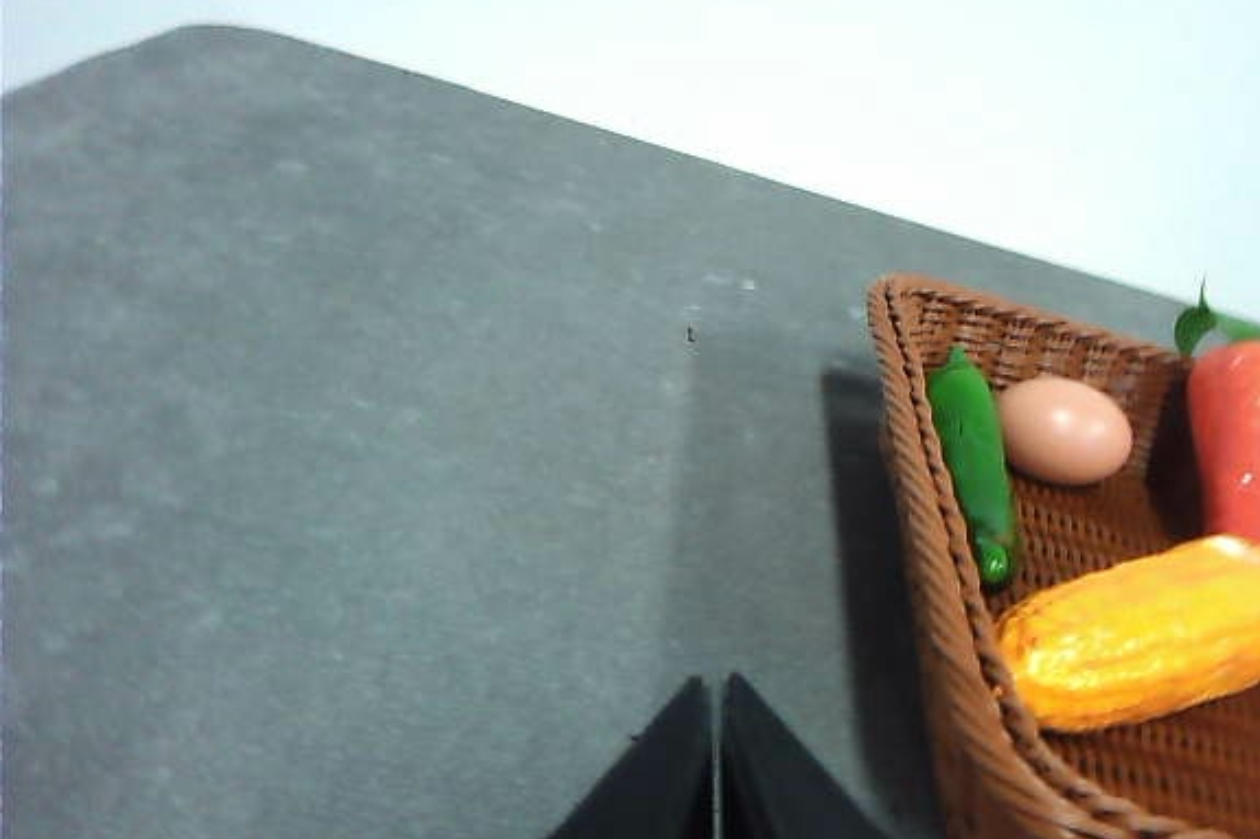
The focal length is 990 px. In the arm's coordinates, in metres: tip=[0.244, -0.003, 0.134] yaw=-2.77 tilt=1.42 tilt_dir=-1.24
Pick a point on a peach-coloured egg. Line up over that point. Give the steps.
Peach-coloured egg: at (1063, 432)
Spot straight below the gripper: below the image
Gap right in the image ≈ 0.163 m
Gap up in the image ≈ 0.270 m
Image right, in the arm's axes = (cos(yaw), sin(yaw)) = (cos(-2.77), sin(-2.77)) = (-0.932, -0.363)
Image up, in the arm's axes = (-sin(yaw), cos(yaw)) = (0.363, -0.932)
Move = gap right · image right + gap up · image up = 0.163 · (-0.932, -0.363) + 0.270 · (0.363, -0.932) = (-0.054, -0.311) m
New position = tip + move = (0.244, -0.003) + (-0.054, -0.311) = (0.190, -0.314) m
Length of the move = √((-0.054)² + (-0.311)²) = 0.316 m
Lined up already (within 0.02 m)? 0.316 ≥ 0.02, so no
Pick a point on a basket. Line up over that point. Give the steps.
Basket: at (947, 594)
Spot straight below the gripper: below the image
Gap right in the image ≈ 0.074 m
Gap up in the image ≈ 0.112 m
Image right, in the arm's axes = (cos(yaw), sin(yaw)) = (cos(-2.77), sin(-2.77)) = (-0.932, -0.363)
Image up, in the arm's axes = (-sin(yaw), cos(yaw)) = (0.363, -0.932)
Move = gap right · image right + gap up · image up = 0.074 · (-0.932, -0.363) + 0.112 · (0.363, -0.932) = (-0.028, -0.131) m
New position = tip + move = (0.244, -0.003) + (-0.028, -0.131) = (0.216, -0.134) m
Length of the move = √((-0.028)² + (-0.131)²) = 0.134 m
Lined up already (within 0.02 m)? 0.134 ≥ 0.02, so no
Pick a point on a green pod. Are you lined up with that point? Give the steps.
Green pod: at (971, 458)
Spot straight below the gripper: below the image
Gap right in the image ≈ 0.116 m
Gap up in the image ≈ 0.231 m
Image right, in the arm's axes = (cos(yaw), sin(yaw)) = (cos(-2.77), sin(-2.77)) = (-0.932, -0.363)
Image up, in the arm's axes = (-sin(yaw), cos(yaw)) = (0.363, -0.932)
Move = gap right · image right + gap up · image up = 0.116 · (-0.932, -0.363) + 0.231 · (0.363, -0.932) = (-0.024, -0.257) m
New position = tip + move = (0.244, -0.003) + (-0.024, -0.257) = (0.220, -0.260) m
Length of the move = √((-0.024)² + (-0.257)²) = 0.258 m
Lined up (within 0.02 m)? 0.258 ≥ 0.02, so no
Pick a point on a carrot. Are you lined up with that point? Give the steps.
Carrot: at (1241, 441)
Spot straight below the gripper: below the image
Gap right in the image ≈ 0.226 m
Gap up in the image ≈ 0.258 m
Image right, in the arm's axes = (cos(yaw), sin(yaw)) = (cos(-2.77), sin(-2.77)) = (-0.932, -0.363)
Image up, in the arm's axes = (-sin(yaw), cos(yaw)) = (0.363, -0.932)
Move = gap right · image right + gap up · image up = 0.226 · (-0.932, -0.363) + 0.258 · (0.363, -0.932) = (-0.117, -0.322) m
New position = tip + move = (0.244, -0.003) + (-0.117, -0.322) = (0.127, -0.325) m
Length of the move = √((-0.117)² + (-0.322)²) = 0.343 m
Lined up (within 0.02 m)? 0.343 ≥ 0.02, so no
